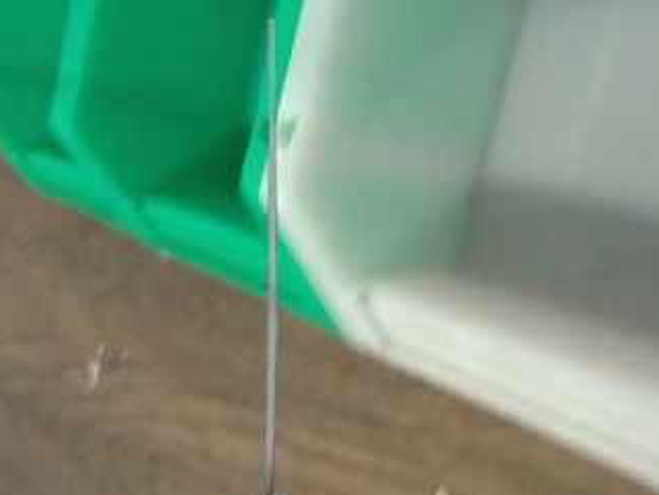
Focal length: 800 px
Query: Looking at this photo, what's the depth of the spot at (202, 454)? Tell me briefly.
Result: Roughly 345 millimetres from the viewpoint.
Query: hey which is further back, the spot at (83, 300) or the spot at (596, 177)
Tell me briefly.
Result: The spot at (83, 300).
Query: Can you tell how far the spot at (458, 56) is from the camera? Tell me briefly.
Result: About 230 millimetres.
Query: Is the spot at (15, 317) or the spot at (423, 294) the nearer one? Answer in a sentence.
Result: The spot at (423, 294) is in front.
